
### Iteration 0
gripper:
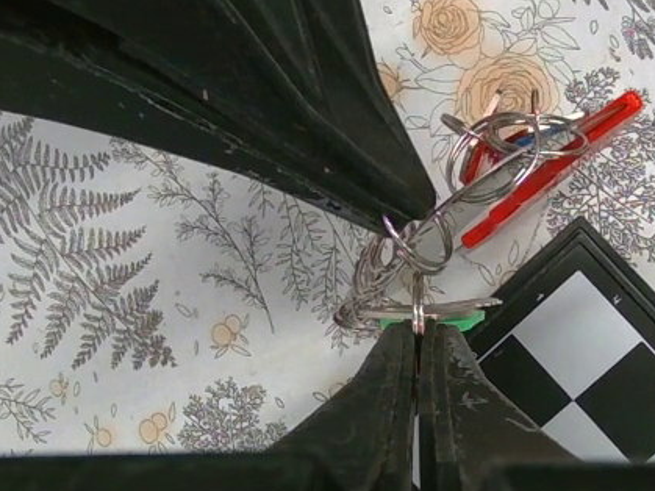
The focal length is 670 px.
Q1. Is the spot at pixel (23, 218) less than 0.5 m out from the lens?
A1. yes


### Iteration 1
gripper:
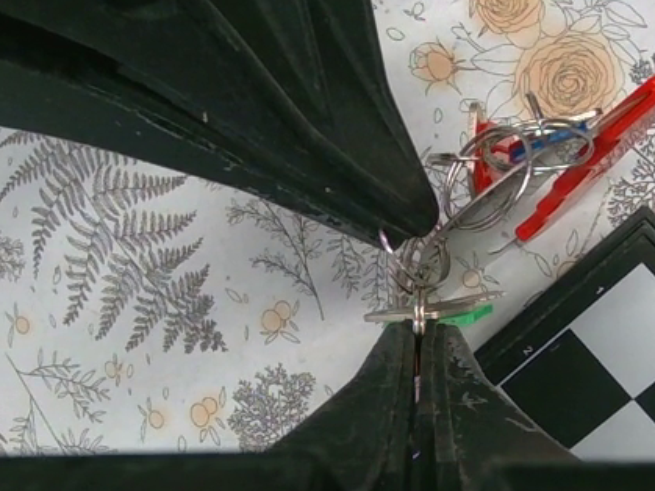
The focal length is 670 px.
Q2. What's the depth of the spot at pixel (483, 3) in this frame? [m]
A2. 0.271 m

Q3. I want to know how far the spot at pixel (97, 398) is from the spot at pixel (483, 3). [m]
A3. 0.261 m

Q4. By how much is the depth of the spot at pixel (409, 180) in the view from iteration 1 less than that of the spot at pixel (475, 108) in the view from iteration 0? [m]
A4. 0.147 m


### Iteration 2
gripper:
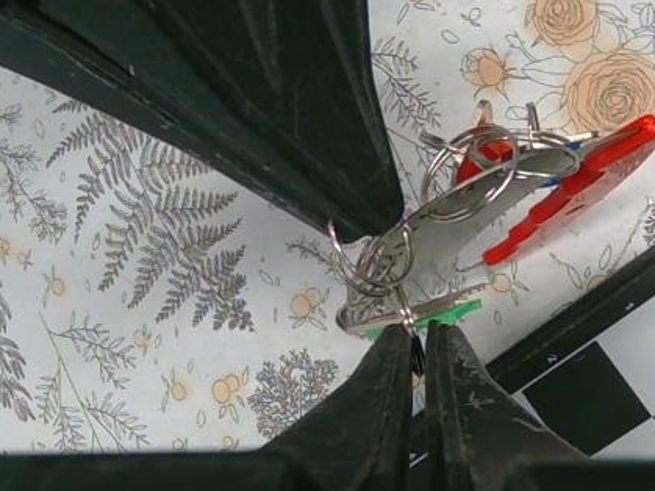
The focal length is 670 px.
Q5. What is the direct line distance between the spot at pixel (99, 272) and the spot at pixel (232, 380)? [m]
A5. 0.092 m

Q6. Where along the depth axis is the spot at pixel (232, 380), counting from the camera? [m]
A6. 0.333 m

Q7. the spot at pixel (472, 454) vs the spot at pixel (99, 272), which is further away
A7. the spot at pixel (99, 272)

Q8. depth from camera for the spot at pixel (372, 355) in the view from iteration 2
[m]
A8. 0.116 m

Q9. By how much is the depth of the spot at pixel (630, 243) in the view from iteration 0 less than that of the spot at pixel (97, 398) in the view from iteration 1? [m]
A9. 0.092 m


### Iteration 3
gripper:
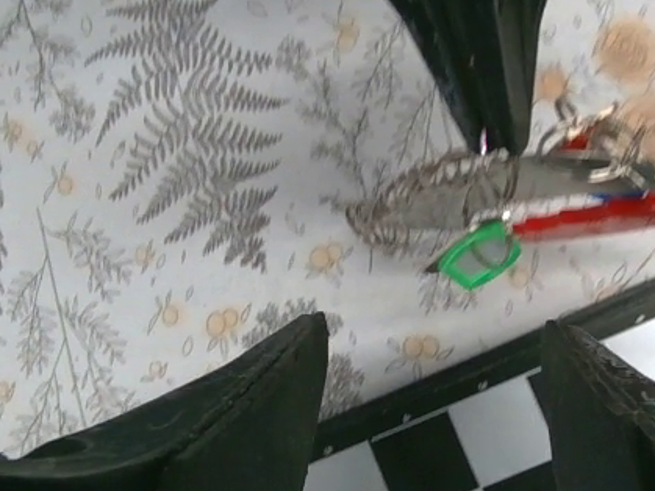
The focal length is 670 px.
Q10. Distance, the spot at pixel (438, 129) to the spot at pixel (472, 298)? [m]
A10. 0.081 m

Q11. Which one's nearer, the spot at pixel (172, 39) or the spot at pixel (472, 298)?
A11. the spot at pixel (472, 298)

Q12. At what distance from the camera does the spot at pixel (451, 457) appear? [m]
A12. 0.278 m

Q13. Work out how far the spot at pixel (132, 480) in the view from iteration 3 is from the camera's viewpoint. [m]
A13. 0.065 m

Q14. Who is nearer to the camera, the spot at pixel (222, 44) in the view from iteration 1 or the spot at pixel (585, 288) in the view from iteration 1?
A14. the spot at pixel (222, 44) in the view from iteration 1

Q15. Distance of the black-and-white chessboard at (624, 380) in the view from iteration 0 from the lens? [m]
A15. 0.243 m

